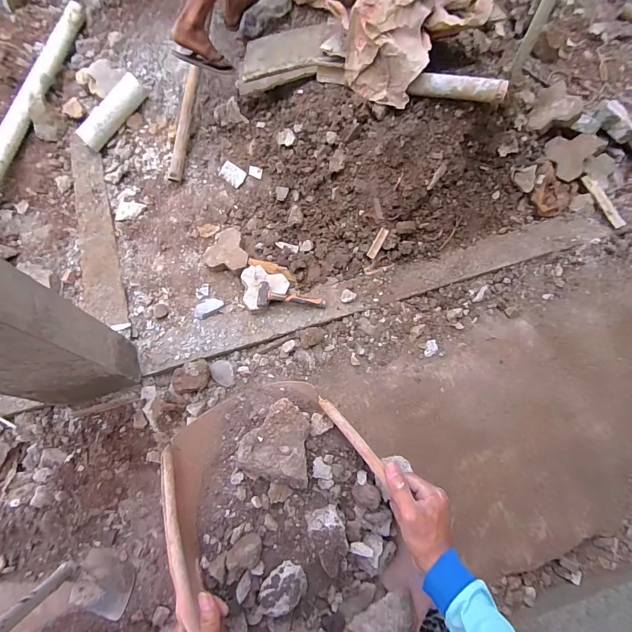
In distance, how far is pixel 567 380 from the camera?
4.754 ft

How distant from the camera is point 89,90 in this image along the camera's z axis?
1977 mm

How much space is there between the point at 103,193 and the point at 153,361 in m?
0.943

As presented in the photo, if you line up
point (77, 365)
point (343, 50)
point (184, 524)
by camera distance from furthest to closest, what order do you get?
1. point (343, 50)
2. point (77, 365)
3. point (184, 524)

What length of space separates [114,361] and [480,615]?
4.137 feet

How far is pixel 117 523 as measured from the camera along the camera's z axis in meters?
1.250

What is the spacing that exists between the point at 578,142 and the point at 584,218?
13.84 inches

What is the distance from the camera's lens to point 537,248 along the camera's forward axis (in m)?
1.605

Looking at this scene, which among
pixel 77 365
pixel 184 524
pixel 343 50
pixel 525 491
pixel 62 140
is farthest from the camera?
pixel 62 140

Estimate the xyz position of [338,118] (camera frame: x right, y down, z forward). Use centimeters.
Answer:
(9.0, -78.9, 145.7)

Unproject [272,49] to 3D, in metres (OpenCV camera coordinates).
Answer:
(-0.203, -1.237, 1.700)

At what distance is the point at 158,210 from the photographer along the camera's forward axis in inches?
67.44

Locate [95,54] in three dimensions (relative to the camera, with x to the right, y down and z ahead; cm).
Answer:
(-129.3, -152.4, 211.8)

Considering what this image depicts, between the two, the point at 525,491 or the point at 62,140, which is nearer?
the point at 525,491

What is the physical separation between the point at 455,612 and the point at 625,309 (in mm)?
1661

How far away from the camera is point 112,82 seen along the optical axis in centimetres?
193.2

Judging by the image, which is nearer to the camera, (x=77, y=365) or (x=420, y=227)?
(x=77, y=365)

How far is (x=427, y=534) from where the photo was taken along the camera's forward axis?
42.5 centimetres

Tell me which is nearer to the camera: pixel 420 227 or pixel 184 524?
pixel 184 524

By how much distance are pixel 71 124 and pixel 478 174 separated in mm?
2125

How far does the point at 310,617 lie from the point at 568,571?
3.833 feet

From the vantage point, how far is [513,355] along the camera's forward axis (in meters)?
1.467

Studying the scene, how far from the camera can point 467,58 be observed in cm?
178.5
